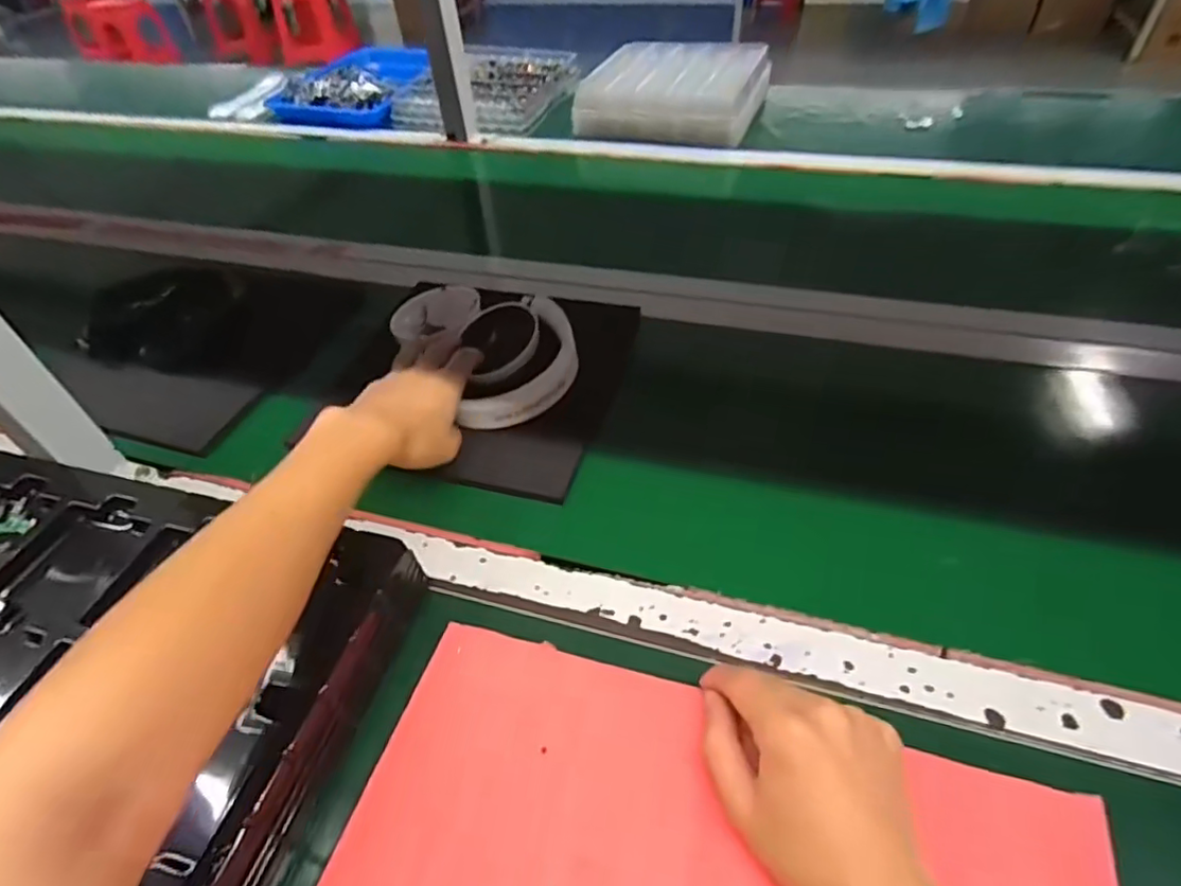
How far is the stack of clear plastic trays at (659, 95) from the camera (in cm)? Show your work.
Endpoints: (574, 95), (766, 95)
Physical size ≈ 31.1 cm
Apparent size = 766 − 574 = 192 px
Focal length ≈ 630 px
Depth = focal length × physical size / apparent size = 630 × 31.1 / 192 = 102.0 cm
